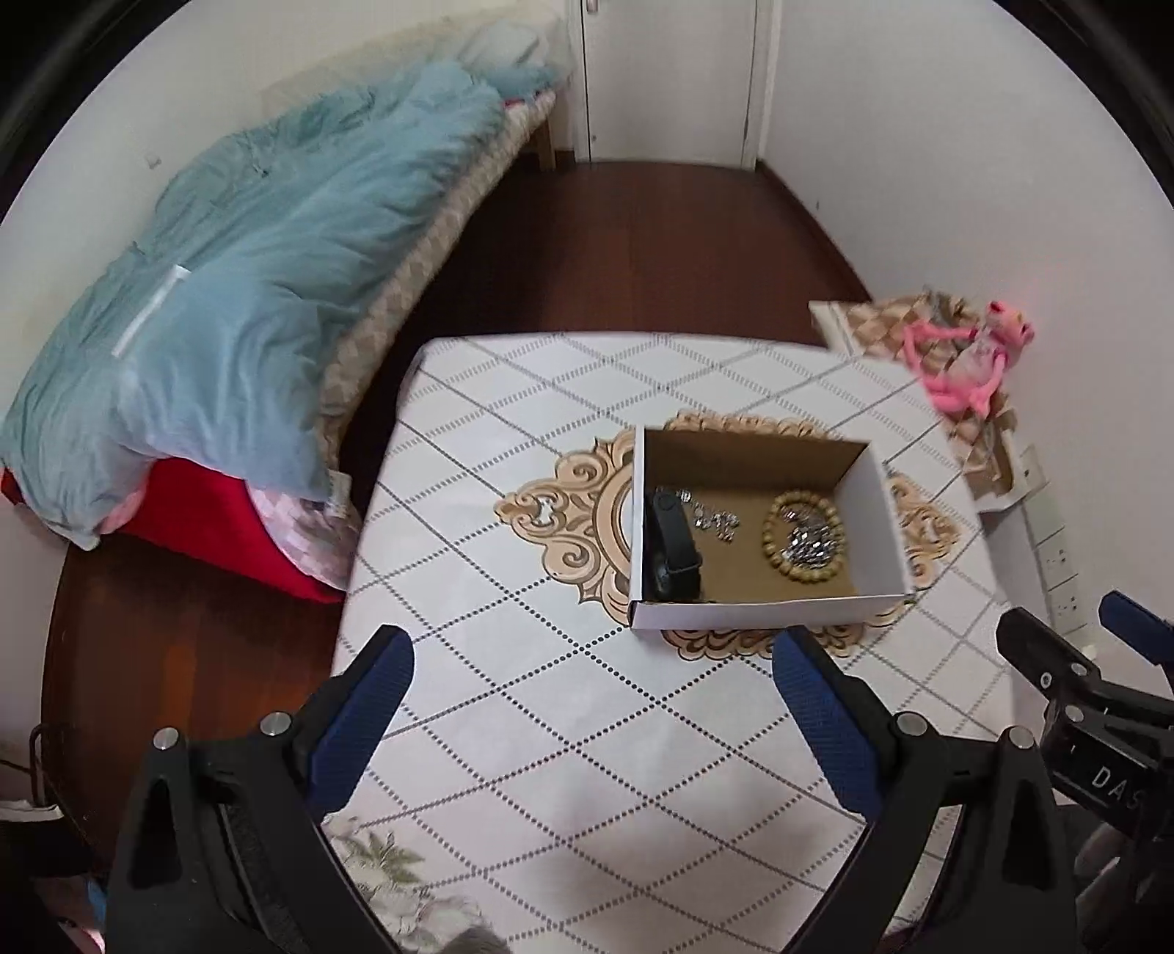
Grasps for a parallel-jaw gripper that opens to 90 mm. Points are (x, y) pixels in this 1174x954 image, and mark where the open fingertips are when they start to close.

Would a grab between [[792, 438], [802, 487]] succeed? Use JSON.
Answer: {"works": true}

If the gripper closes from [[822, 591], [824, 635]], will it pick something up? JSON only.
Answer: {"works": true}

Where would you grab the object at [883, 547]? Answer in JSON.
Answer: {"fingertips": [[772, 589], [796, 641]]}

